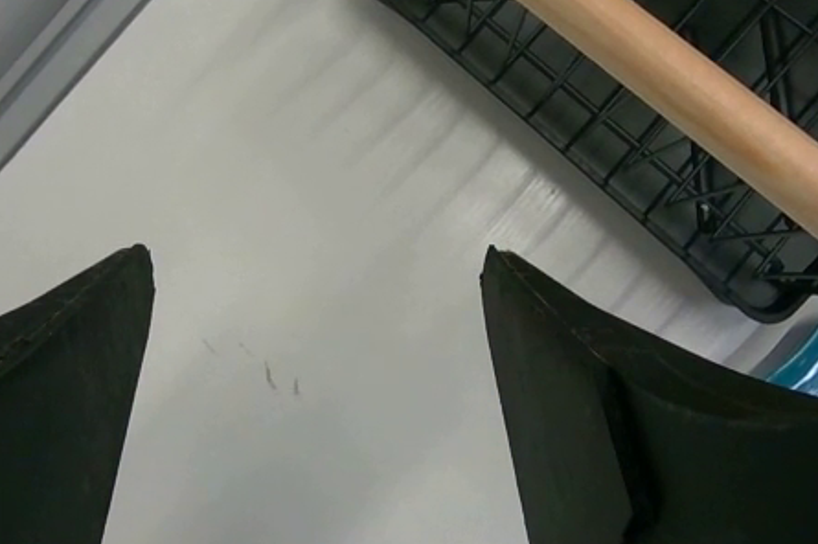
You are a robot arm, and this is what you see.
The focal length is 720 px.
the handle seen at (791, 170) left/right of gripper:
Right.
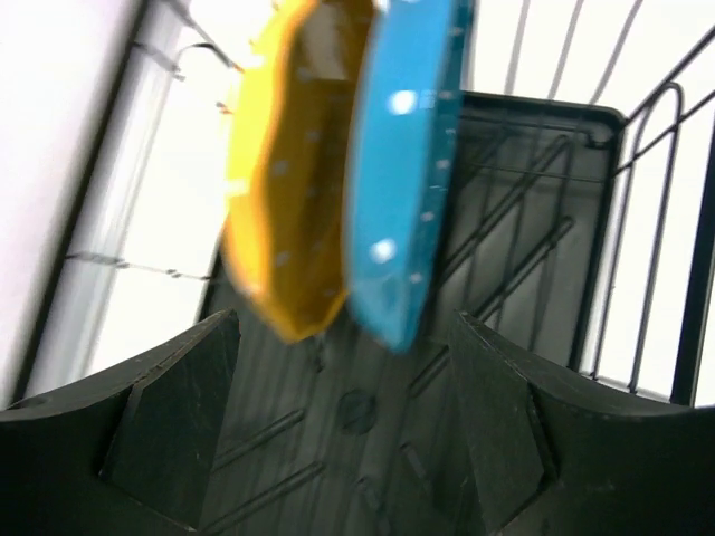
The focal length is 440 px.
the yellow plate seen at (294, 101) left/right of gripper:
Left.
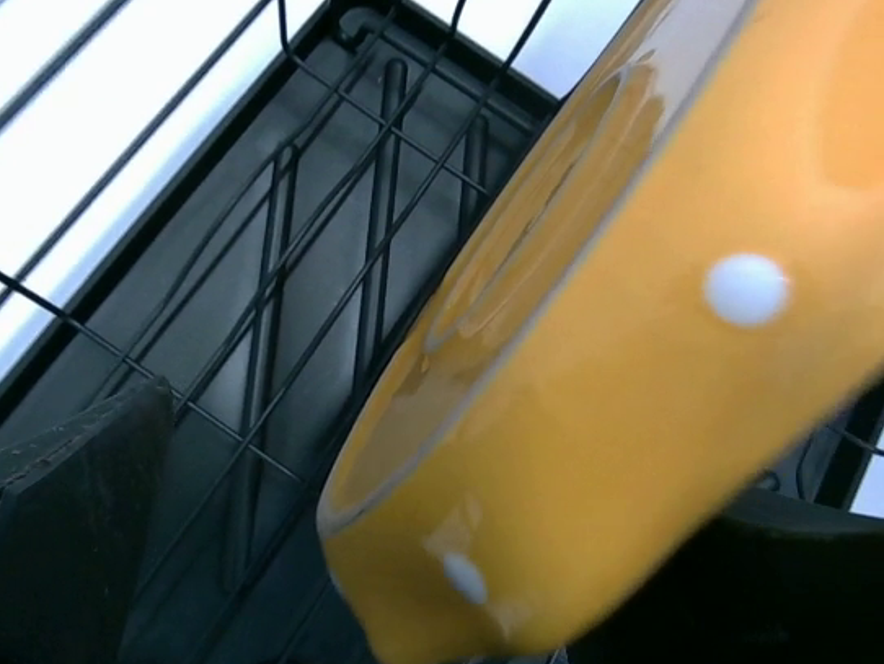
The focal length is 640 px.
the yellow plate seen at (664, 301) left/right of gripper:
Right.
